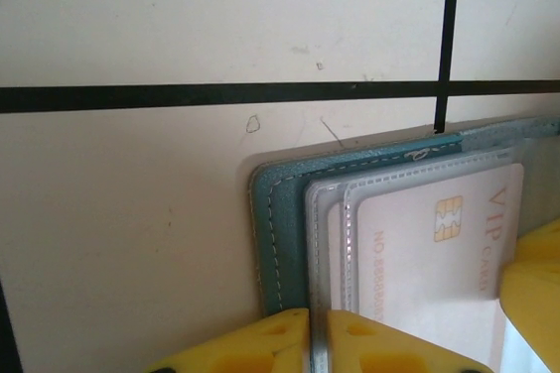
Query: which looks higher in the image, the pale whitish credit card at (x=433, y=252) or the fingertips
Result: the pale whitish credit card at (x=433, y=252)
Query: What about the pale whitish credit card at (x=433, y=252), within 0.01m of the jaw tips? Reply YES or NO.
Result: NO
